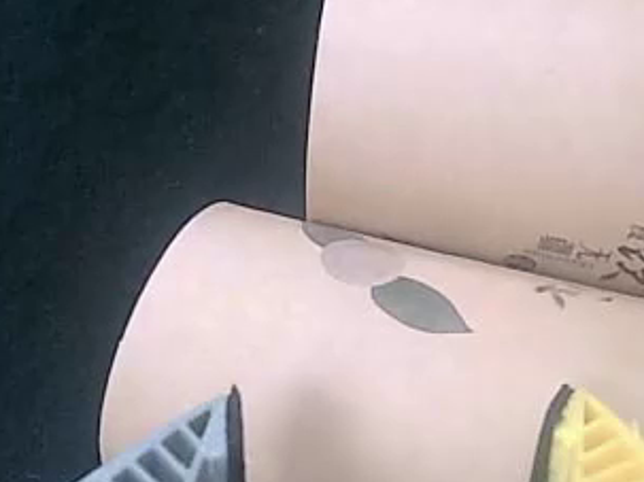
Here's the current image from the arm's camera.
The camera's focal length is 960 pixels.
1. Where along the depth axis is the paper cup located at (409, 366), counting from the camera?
About 0.145 m.
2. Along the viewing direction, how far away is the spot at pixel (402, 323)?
About 0.149 m.
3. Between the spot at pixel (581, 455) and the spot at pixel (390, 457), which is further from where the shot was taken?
The spot at pixel (390, 457).
